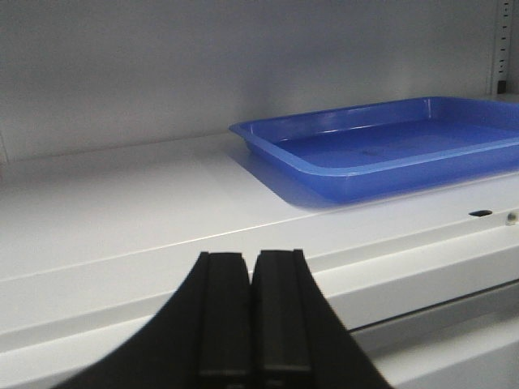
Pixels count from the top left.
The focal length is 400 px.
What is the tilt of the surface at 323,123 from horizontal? 70 degrees
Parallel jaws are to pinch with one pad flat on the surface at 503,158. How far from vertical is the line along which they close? 61 degrees
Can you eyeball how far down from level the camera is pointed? 21 degrees
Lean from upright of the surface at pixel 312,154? 89 degrees
